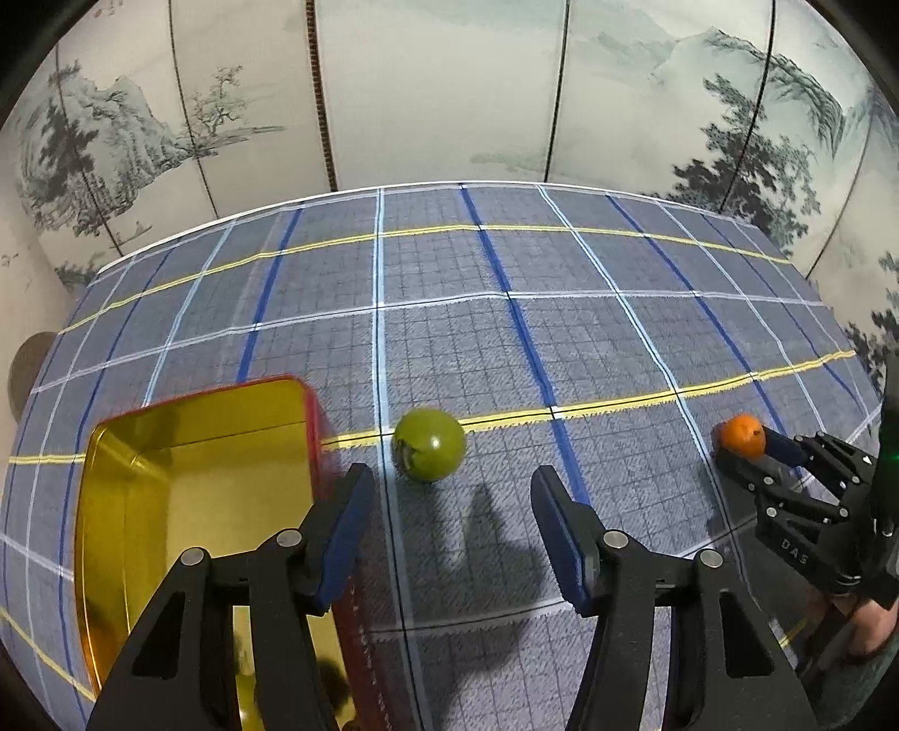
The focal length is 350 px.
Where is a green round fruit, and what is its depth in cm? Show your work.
Location: (430, 453)
Edge pixels: (429, 407), (429, 483)
Span in pixels = 483 - 407 = 76 px
True span ≈ 3.7 cm
Distance = focal length × true span / span in pixels = 350 × 3.7 / 76 = 17.0 cm
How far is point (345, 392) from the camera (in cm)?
21.1
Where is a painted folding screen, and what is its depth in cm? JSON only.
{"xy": [450, 96], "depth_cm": 52.3}
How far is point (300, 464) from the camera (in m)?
0.181
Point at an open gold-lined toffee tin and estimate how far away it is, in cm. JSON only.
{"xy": [203, 400], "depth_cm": 15.4}
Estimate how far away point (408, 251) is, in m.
0.300
